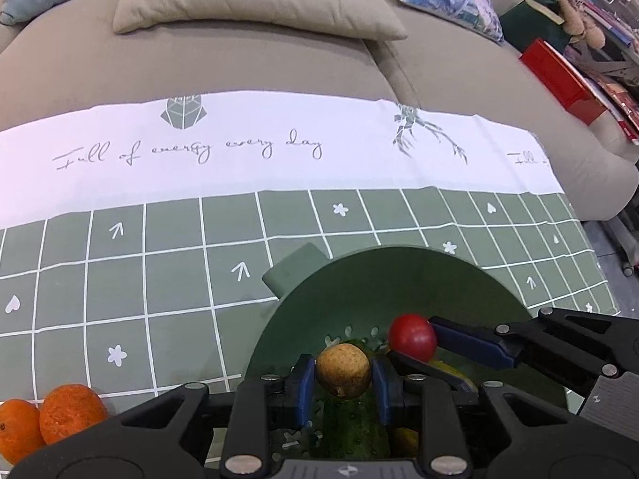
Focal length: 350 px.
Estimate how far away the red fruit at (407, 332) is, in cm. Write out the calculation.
Actual size ≈ 2.7 cm
Edge pixels: (391, 326), (436, 345)
Apparent size = √((436 − 391)² + (345 − 326)²) = 49 px
Distance from the camera = focal length × actual size / apparent size = 350 × 2.7 / 49 = 19.3 cm
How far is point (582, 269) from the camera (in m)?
0.379
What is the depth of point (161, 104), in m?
0.295
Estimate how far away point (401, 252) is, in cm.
19.3
